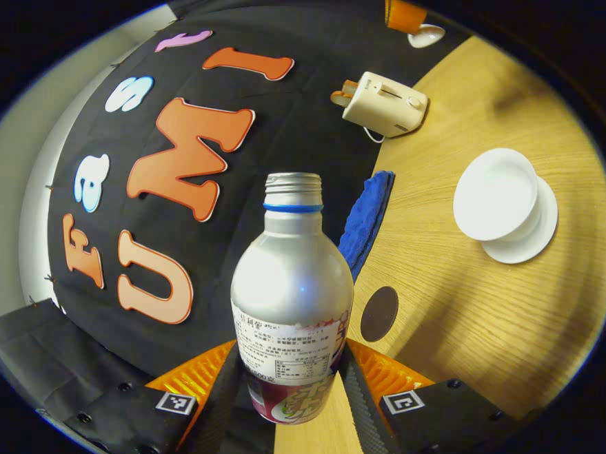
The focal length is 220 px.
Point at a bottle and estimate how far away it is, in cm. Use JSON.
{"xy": [293, 280], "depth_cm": 8.7}
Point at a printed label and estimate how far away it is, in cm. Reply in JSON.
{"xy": [289, 353], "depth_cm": 9.0}
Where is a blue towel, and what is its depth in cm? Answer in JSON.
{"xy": [366, 214], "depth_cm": 44.4}
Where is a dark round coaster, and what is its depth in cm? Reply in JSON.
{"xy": [378, 315], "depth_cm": 29.5}
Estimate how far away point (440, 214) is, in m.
0.228
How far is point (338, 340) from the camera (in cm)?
9.9
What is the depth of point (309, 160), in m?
0.520
